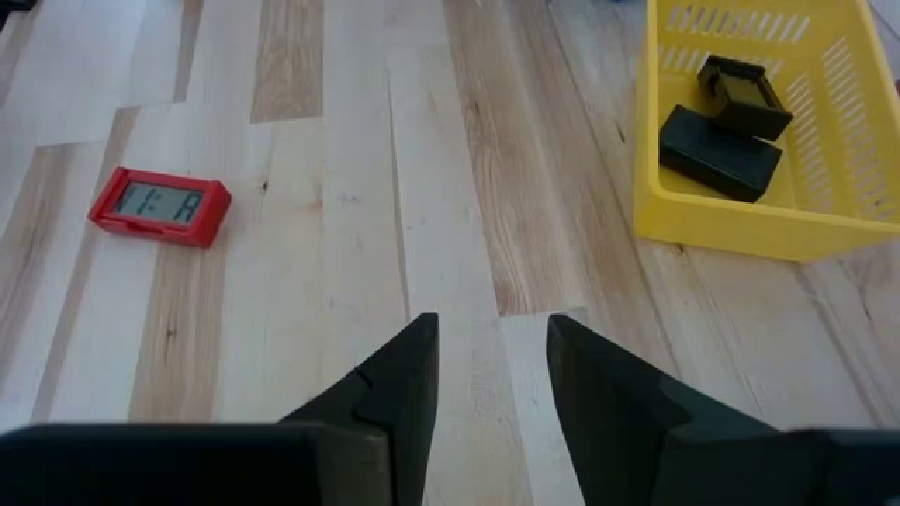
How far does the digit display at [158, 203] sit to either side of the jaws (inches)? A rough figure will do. 7 to the left
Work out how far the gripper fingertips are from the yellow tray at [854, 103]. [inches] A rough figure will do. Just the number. 10
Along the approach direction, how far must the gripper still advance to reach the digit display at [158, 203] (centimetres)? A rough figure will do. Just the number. 15
